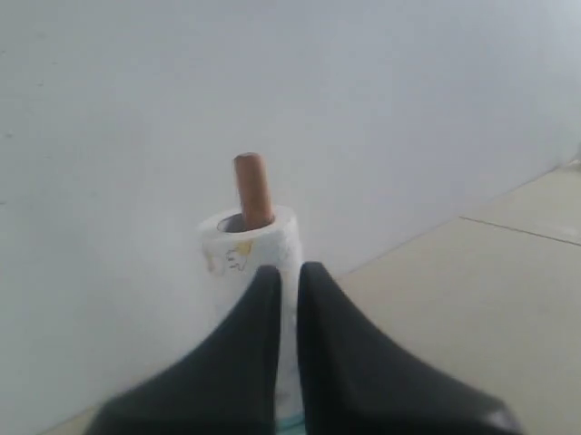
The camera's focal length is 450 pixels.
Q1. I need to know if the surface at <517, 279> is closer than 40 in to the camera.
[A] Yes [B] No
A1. A

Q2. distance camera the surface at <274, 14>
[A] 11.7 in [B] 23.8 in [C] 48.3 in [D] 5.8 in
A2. B

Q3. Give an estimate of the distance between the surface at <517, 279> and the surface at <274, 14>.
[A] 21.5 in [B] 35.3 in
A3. A

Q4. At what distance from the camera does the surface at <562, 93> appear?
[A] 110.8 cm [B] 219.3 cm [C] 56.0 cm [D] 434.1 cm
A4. A

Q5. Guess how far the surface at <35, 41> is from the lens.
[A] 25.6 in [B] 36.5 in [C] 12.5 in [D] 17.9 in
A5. D

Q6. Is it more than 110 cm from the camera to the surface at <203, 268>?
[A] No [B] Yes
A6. A

